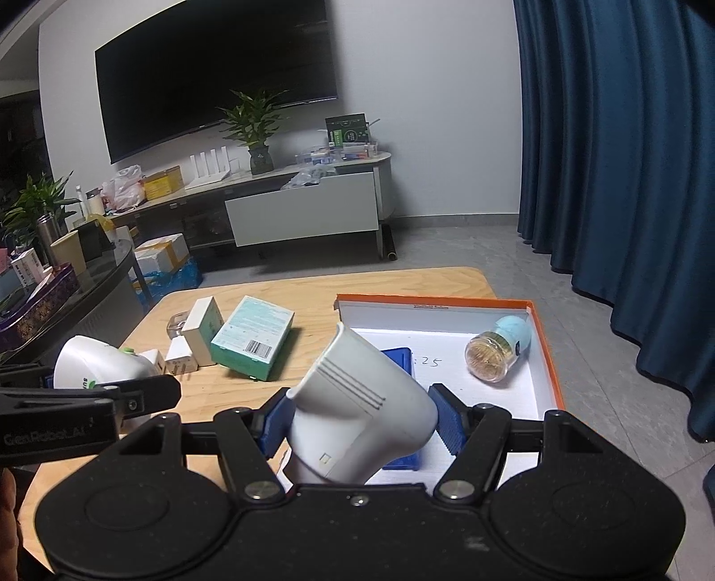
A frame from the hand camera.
- Pixel x=144, y=270 and pixel x=186, y=406: which one is nearer to the camera? Reply in plain English.
- Comparing pixel x=144, y=270 and pixel x=186, y=406, the smaller distance from the camera belongs to pixel x=186, y=406.
- Find which of pixel x=282, y=187 and pixel x=627, y=219 lies farther from the camera. Reply in plain English.
- For pixel x=282, y=187 versus pixel x=627, y=219, the deeper object is pixel x=282, y=187.
- closer to camera: pixel x=216, y=348 or pixel x=128, y=185? Reply in plain English.
- Between pixel x=216, y=348 and pixel x=128, y=185, the lens is nearest to pixel x=216, y=348.
- Compute the depth of pixel x=191, y=108 in camera coordinates. Reply in plain English.
- The z-distance from the camera to pixel x=191, y=108 is 1.33 m.
- What is the Euclidean distance between pixel x=144, y=270 and pixel x=191, y=108? Reply in plain English.
- In the real scene, pixel x=144, y=270 and pixel x=191, y=108 are separated by 0.90 m, point to point.
